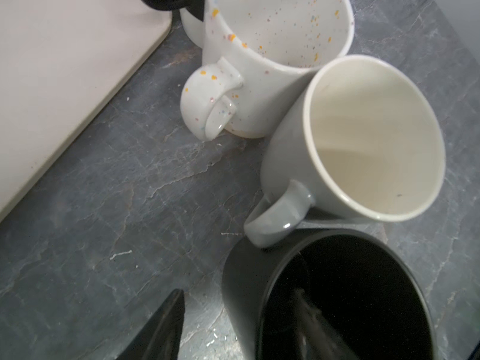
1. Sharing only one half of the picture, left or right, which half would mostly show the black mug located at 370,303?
right
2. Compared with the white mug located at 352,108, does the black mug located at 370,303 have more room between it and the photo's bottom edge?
no
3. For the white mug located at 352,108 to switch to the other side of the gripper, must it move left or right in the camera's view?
left
